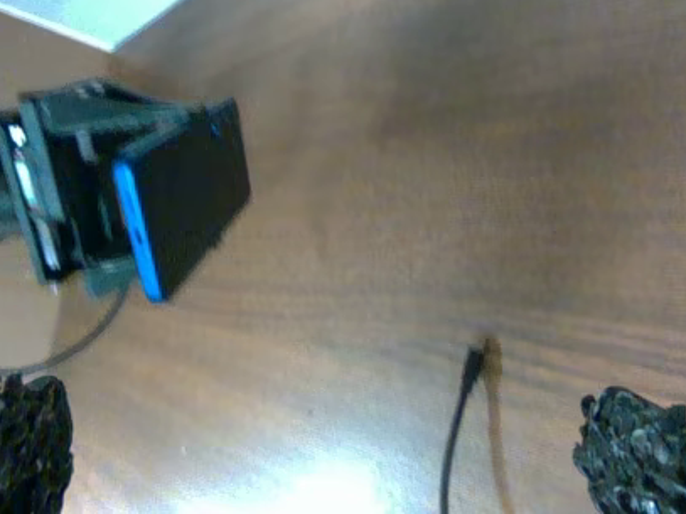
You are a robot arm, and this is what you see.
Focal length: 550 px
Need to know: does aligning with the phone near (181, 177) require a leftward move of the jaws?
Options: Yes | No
Yes

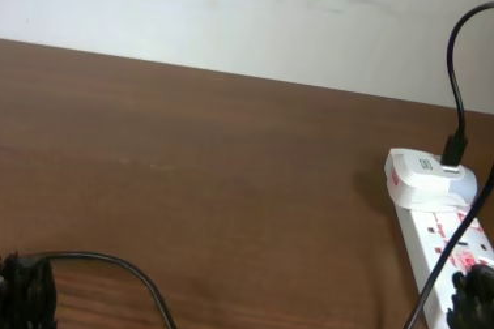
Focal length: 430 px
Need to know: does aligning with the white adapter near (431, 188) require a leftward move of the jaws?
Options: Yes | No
No

